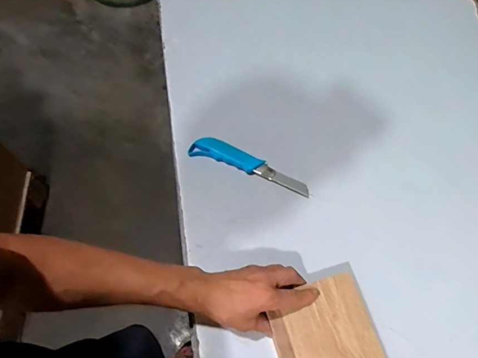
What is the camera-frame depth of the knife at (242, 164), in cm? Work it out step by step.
Opposite edges: (190, 145), (308, 188)
True span across the view ~ 21.1 cm
Span in pixels = sqrt((308 - 190)**2 + (188 - 145)**2) = 126 px
Focal length ~ 390 px
Depth = focal length * true span / span in pixels = 390 * 21.1 / 126 = 65.3 cm
